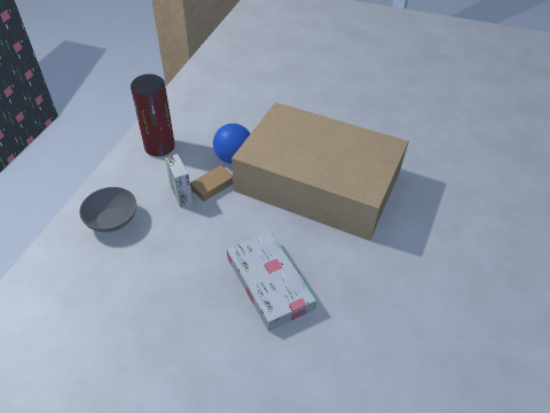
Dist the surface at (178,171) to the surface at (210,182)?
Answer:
2.7 inches
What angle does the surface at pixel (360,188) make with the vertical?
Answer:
90°
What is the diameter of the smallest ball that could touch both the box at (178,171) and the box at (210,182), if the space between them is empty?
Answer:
0.3 inches
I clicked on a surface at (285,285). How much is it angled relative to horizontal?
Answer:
0°
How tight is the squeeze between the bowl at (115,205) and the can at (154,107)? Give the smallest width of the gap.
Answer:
4.1 inches
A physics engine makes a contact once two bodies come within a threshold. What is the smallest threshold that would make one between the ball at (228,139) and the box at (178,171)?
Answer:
2.6 inches
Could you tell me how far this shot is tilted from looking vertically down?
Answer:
42°
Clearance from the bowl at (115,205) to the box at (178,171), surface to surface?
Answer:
2.4 inches
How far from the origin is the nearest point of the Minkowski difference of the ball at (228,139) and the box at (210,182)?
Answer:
0.3 inches
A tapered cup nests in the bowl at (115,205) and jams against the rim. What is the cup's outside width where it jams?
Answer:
3.2 inches
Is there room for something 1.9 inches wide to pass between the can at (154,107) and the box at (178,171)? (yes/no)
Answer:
Yes
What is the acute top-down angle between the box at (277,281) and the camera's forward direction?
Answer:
30°
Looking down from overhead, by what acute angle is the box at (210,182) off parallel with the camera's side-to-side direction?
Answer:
42°
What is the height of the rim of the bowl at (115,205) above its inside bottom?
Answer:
1.0 inches
